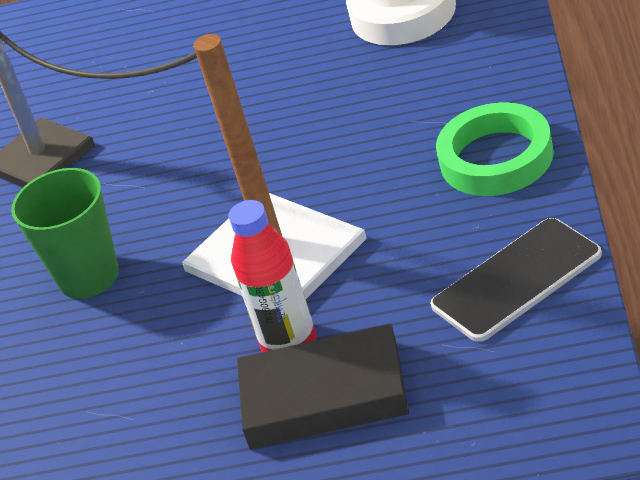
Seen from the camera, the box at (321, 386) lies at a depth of one hundred forty-six centimetres.
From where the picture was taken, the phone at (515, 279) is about one hundred fifty-three centimetres away.
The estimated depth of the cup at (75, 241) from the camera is one hundred fifty-nine centimetres.
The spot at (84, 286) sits one hundred sixty-three centimetres from the camera.
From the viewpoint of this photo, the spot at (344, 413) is one hundred forty-four centimetres away.
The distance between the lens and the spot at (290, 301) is one hundred forty-nine centimetres.
